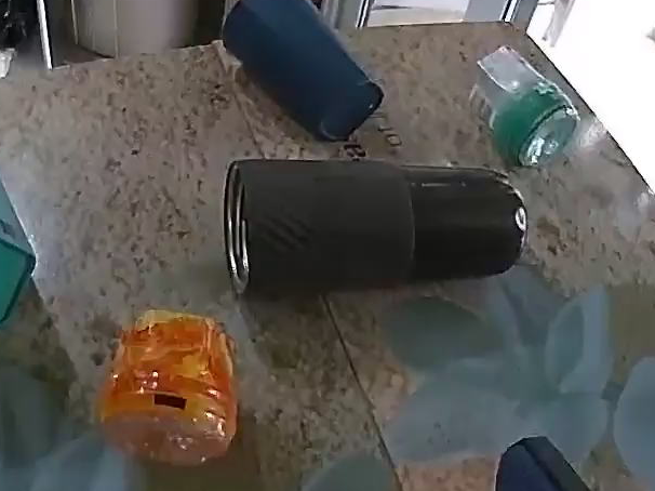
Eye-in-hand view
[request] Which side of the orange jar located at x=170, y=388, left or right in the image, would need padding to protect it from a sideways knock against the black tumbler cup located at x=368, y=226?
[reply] right
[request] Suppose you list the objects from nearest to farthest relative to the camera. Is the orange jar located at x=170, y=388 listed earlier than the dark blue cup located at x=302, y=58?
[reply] yes
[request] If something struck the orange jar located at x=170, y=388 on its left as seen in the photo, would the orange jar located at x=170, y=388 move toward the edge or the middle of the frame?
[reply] the middle
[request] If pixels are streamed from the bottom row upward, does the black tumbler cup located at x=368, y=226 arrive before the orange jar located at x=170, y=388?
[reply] no
